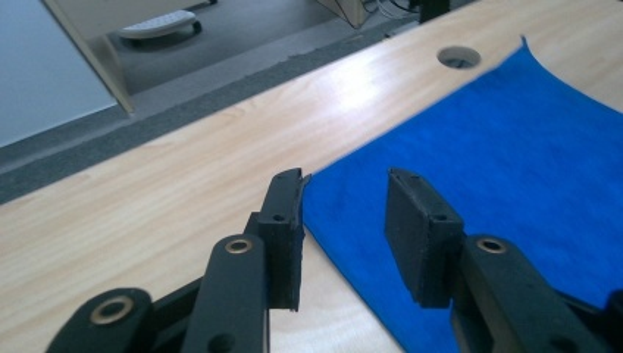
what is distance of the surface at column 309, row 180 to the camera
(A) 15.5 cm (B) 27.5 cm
(B) 27.5 cm
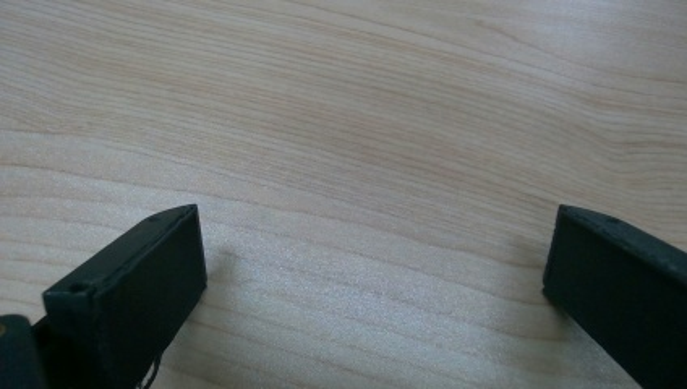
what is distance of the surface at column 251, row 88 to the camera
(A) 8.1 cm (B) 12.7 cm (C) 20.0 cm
(B) 12.7 cm
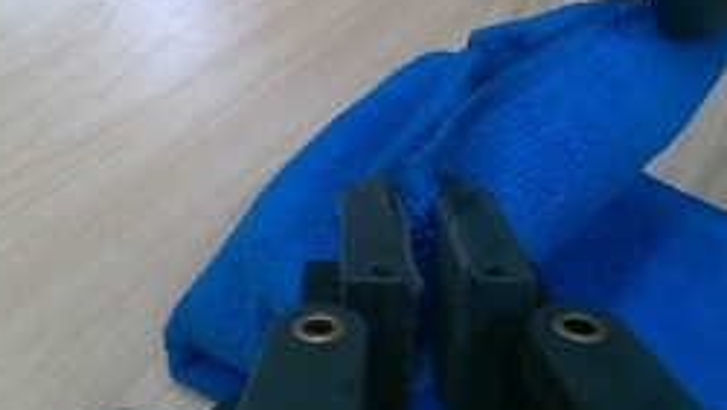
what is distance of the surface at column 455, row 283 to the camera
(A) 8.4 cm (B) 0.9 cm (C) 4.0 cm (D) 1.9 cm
(A) 8.4 cm
